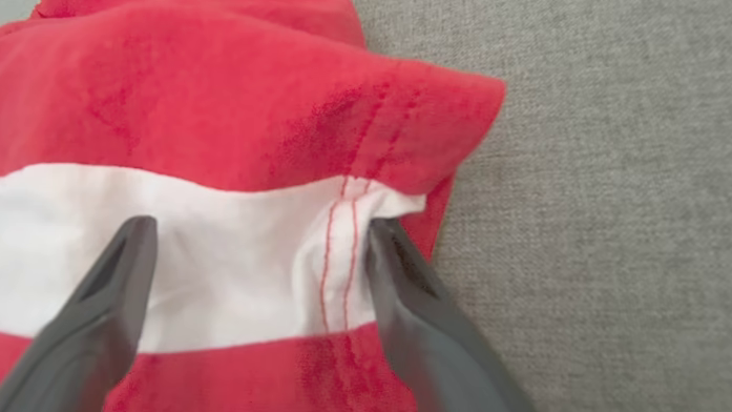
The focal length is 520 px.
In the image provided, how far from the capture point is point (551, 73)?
142 millimetres

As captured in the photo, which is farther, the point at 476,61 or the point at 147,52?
the point at 476,61

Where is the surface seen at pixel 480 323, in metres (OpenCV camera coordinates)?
(0.025, 0.026, 0.118)

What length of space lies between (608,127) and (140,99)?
0.365ft

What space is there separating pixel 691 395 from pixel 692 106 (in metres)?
0.062

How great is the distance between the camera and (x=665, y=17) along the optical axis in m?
0.138

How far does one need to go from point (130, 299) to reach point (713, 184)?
11.8 cm

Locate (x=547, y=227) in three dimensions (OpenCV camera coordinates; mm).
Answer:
(40, 5, 123)

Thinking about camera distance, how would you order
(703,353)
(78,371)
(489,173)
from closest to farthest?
(78,371) → (703,353) → (489,173)

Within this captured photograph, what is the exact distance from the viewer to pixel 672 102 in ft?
0.417

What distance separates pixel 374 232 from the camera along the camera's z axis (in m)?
0.105

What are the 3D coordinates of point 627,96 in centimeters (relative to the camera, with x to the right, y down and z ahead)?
(6.0, -2.6, 13.2)

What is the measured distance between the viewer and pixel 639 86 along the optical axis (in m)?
0.132

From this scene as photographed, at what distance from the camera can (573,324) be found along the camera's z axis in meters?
0.113

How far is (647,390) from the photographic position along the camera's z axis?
0.104 metres

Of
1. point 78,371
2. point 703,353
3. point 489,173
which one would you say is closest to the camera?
point 78,371

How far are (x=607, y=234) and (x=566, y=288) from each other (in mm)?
15

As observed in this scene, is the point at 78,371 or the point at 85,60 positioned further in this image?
the point at 85,60

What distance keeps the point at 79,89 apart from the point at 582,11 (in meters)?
0.133

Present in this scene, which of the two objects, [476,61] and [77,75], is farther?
[476,61]

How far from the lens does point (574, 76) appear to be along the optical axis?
139 mm

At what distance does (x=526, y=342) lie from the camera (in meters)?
0.114

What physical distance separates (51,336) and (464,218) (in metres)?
0.094
